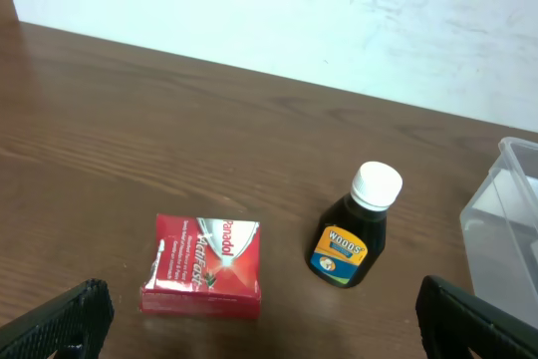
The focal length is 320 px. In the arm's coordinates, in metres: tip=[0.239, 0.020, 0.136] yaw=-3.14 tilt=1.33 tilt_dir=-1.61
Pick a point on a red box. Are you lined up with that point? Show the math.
Red box: pixel (204, 264)
Going straight down, the gripper lands: below the image
Gap right in the image ≈ -0.018 m
Gap up in the image ≈ 0.091 m
Image right, in the arm's axes = (cos(yaw), sin(yaw)) = (cos(-3.14), sin(-3.14)) = (-1.000, -0.002)
Image up, in the arm's axes = (-sin(yaw), cos(yaw)) = (0.002, -1.000)
Move = gap right · image right + gap up · image up = -0.018 · (-1.000, -0.002) + 0.091 · (0.002, -1.000) = (0.018, -0.091) m
Target = tip + move = (0.239, 0.020) + (0.018, -0.091) = (0.257, -0.071) m
Distance to move = √(0.018² + (-0.091)²) = 0.093 m
Lined up (within 0.02 m)? 0.093 ≥ 0.02, so no
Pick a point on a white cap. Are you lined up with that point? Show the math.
White cap: pixel (377, 185)
Going straight down, the gripper lands: below the image
Gap right in the image ≈ 0.088 m
Gap up in the image ≈ 0.111 m
Image right, in the arm's axes = (cos(yaw), sin(yaw)) = (cos(-3.14), sin(-3.14)) = (-1.000, -0.002)
Image up, in the arm's axes = (-sin(yaw), cos(yaw)) = (0.002, -1.000)
Move = gap right · image right + gap up · image up = 0.088 · (-1.000, -0.002) + 0.111 · (0.002, -1.000) = (-0.088, -0.111) m
Target = tip + move = (0.239, 0.020) + (-0.088, -0.111) = (0.151, -0.091) m
Distance to move = √((-0.088)² + (-0.111)²) = 0.142 m
Lined up (within 0.02 m)? 0.142 ≥ 0.02, so no
